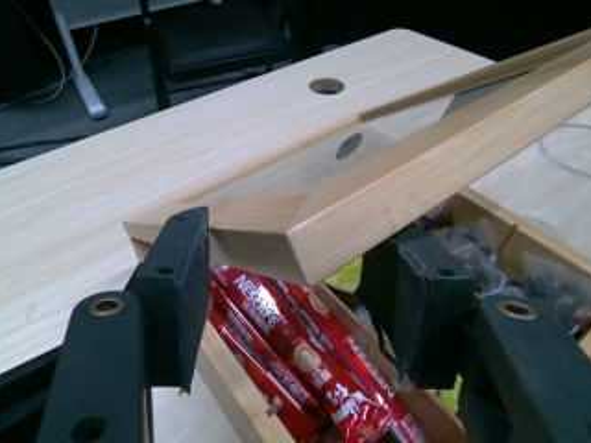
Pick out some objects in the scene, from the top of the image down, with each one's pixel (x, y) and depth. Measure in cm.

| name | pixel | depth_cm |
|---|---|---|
| black chair | [204, 43] | 120.5 |
| clear plastic bag | [470, 242] | 28.6 |
| red snack packet | [307, 303] | 23.6 |
| red snack packet | [244, 331] | 22.9 |
| red snack packet | [357, 416] | 19.0 |
| red snack packet | [301, 425] | 20.0 |

